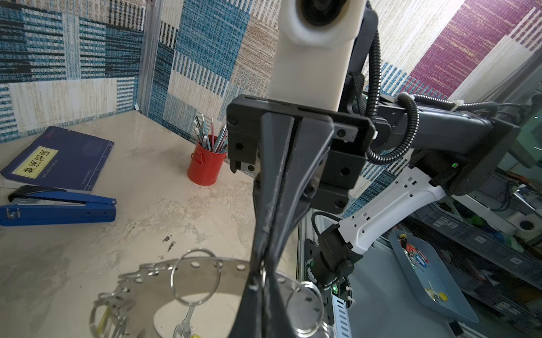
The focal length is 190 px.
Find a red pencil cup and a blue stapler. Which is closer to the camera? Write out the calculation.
Red pencil cup: pixel (206, 164), depth ~ 53.6 cm
Blue stapler: pixel (40, 206), depth ~ 31.8 cm
Comparison: 31.8 < 53.6
Closer to the camera: blue stapler
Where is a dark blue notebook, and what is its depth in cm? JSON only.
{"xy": [63, 161], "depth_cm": 41.7}
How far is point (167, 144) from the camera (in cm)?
64.5
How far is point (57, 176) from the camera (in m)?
0.387
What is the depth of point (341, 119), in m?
0.128
